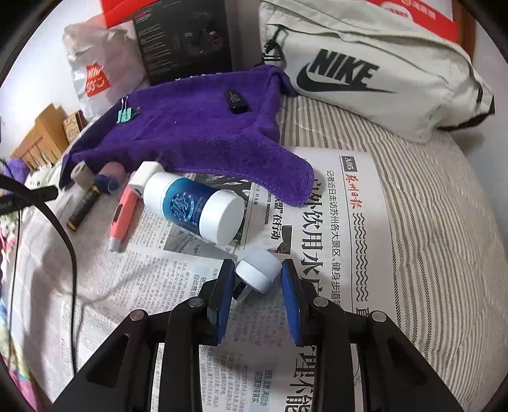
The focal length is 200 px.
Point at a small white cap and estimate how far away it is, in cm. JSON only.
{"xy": [258, 269], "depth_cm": 10.6}
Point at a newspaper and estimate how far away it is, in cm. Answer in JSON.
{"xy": [336, 238], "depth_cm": 13.2}
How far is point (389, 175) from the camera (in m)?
0.168
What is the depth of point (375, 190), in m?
0.146
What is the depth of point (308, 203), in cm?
15.1
